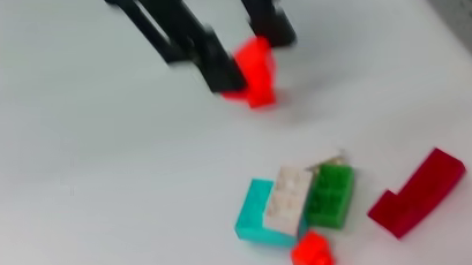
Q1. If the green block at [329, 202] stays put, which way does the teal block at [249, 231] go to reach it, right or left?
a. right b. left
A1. a

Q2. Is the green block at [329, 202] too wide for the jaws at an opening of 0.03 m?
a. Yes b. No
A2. b

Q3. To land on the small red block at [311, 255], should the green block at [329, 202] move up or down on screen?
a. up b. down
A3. b

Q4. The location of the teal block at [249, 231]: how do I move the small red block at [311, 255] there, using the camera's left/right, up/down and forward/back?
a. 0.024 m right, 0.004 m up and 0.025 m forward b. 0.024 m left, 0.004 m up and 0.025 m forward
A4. b

